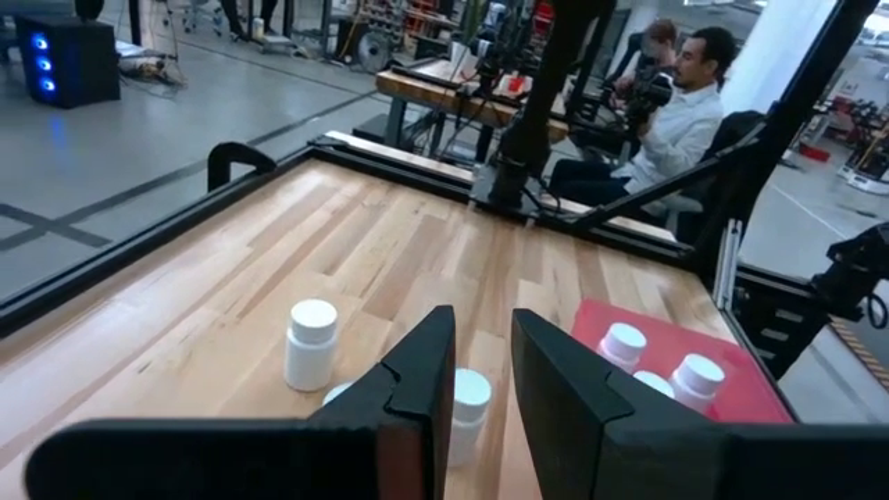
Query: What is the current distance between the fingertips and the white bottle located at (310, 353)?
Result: 281 millimetres
